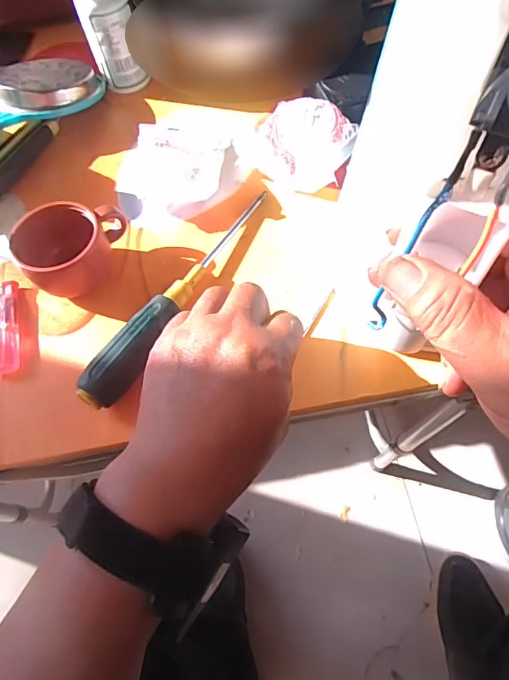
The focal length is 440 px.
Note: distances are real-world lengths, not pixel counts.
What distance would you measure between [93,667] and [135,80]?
0.488 metres

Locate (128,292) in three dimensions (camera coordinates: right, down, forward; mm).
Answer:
(-101, -38, 349)

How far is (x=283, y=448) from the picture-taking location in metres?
0.793

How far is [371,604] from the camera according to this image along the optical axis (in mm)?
701

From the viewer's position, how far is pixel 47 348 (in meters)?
0.331

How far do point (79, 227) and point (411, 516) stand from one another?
27.56 inches

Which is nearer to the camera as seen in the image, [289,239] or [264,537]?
[289,239]

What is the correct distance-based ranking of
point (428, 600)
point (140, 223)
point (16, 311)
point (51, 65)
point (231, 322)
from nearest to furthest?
point (231, 322)
point (16, 311)
point (140, 223)
point (51, 65)
point (428, 600)

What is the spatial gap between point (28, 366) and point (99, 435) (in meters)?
0.083

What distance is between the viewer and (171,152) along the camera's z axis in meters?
0.393

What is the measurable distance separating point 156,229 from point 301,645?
2.131 ft

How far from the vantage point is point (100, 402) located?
0.939ft

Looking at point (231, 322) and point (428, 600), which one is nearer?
point (231, 322)

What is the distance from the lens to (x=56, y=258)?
33.9 centimetres

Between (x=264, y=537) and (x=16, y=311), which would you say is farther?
(x=264, y=537)

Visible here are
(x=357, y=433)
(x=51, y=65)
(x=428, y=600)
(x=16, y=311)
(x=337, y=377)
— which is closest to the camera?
(x=337, y=377)

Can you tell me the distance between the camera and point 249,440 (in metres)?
0.228

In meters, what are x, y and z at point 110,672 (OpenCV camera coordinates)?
(-0.064, 0.148, 0.194)

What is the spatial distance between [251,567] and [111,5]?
2.498ft

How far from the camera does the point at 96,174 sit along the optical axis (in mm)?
409

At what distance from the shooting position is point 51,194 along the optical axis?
0.394m

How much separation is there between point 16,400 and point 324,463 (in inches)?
23.66

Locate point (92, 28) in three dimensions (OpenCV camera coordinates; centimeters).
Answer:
(-15.0, -28.8, 40.4)
